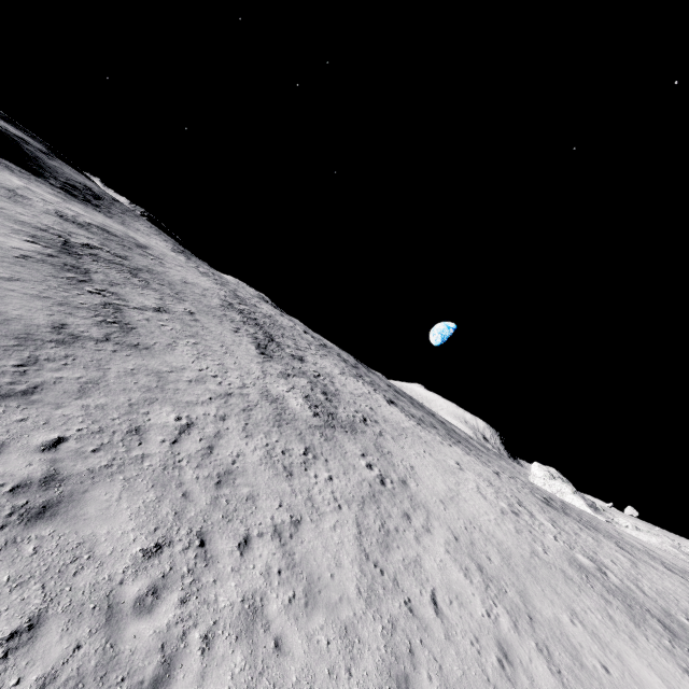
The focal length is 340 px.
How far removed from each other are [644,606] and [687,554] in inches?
2024

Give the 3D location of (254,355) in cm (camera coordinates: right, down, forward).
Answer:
(-647, 81, 2478)

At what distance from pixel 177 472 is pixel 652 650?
18080 mm

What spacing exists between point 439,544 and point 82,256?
26747mm

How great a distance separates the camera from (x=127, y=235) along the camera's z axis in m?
49.8

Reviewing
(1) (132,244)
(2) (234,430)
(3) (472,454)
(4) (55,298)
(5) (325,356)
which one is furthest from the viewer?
(5) (325,356)

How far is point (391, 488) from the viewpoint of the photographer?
15750 millimetres

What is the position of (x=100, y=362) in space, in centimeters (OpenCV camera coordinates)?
(-895, 65, 1265)

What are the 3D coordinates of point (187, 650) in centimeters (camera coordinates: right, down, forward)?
(-269, 527, 593)

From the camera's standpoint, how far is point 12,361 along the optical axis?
400 inches

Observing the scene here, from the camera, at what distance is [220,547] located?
8125 mm

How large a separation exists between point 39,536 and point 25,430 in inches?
125

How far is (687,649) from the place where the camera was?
13.8 metres

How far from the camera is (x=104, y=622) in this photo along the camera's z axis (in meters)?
5.69

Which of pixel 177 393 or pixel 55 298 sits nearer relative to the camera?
pixel 177 393

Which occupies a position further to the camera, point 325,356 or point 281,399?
point 325,356

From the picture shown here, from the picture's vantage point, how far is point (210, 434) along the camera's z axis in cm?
1220

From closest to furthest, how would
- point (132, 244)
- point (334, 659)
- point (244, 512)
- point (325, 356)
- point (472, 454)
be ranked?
point (334, 659), point (244, 512), point (472, 454), point (132, 244), point (325, 356)

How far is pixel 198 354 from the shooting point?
18.7 meters

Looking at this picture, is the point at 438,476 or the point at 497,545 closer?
the point at 497,545

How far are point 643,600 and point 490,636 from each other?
43.1ft

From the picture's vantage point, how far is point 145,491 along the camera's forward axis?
8.48m

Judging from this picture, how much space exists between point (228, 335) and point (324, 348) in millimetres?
37716
